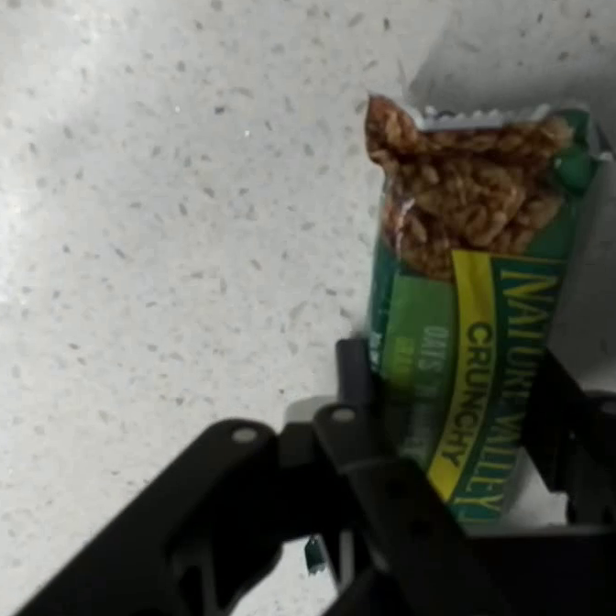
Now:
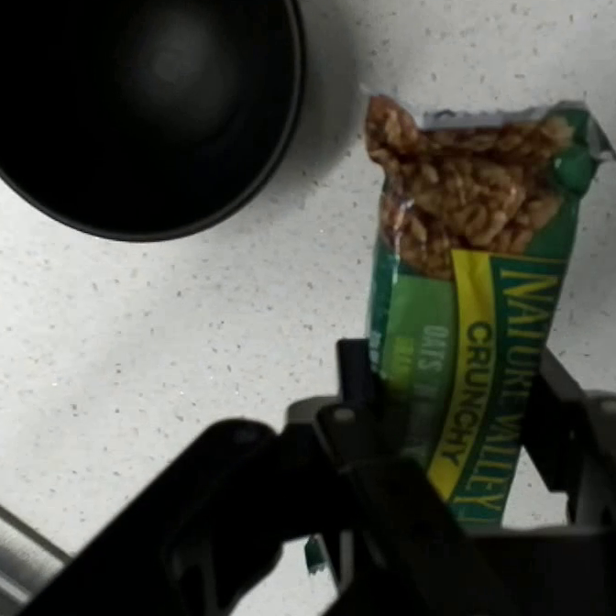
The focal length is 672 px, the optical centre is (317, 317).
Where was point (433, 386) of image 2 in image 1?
moved
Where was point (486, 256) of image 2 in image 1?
moved
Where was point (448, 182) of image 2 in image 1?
moved
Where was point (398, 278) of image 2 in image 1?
moved
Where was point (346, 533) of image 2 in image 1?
on the gripper
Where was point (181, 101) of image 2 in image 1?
out of view
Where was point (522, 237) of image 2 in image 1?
moved
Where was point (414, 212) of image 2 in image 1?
moved
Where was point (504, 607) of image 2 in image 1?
on the gripper
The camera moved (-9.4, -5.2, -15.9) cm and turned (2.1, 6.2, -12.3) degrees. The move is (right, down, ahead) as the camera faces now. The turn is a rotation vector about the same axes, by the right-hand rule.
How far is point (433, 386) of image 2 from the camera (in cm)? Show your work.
Match in image 1: it moved, so can't triangulate
Depth by eye ≈ 14.5 cm
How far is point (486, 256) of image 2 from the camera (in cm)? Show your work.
Match in image 1: it moved, so can't triangulate
Depth by eye ≈ 13.5 cm
